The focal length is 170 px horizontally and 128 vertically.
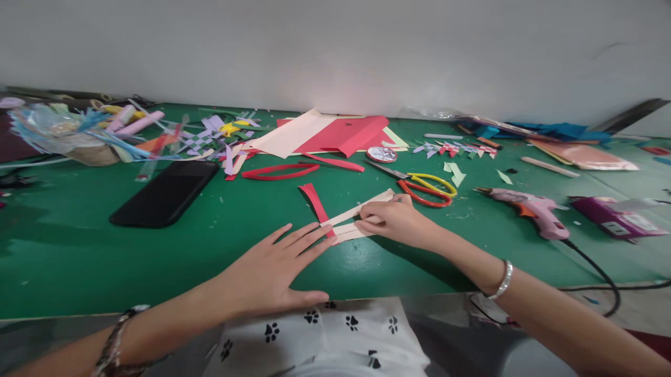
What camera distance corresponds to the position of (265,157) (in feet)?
1.169

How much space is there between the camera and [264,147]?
0.368m

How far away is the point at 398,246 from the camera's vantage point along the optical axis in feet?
0.781

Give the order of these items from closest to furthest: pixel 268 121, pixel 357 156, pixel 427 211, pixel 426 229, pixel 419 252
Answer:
1. pixel 426 229
2. pixel 419 252
3. pixel 427 211
4. pixel 357 156
5. pixel 268 121

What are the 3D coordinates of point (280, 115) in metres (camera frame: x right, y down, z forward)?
(-0.151, -0.292, 0.503)

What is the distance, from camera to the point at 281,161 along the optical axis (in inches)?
13.87

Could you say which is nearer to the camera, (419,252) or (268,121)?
(419,252)

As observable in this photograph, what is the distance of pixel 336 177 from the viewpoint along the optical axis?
33.2cm

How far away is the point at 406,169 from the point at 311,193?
233 mm

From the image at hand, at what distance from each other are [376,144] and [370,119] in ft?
0.595

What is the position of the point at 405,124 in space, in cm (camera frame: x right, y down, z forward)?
(24.5, -27.1, 53.9)

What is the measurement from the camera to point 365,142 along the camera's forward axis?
428mm

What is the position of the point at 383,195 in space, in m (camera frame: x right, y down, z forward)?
(0.092, 0.018, 0.285)

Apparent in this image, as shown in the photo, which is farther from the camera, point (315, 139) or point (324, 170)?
point (315, 139)

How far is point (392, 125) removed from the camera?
52.8cm

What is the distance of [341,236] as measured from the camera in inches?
9.38

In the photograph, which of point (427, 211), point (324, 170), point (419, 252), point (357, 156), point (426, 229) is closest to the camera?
point (426, 229)

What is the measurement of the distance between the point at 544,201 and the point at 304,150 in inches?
19.06

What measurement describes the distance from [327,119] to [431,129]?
1.099 feet

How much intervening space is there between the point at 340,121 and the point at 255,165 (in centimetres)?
33.1

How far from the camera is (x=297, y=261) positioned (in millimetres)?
200

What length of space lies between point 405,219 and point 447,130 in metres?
0.522

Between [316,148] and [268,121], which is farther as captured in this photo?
[268,121]
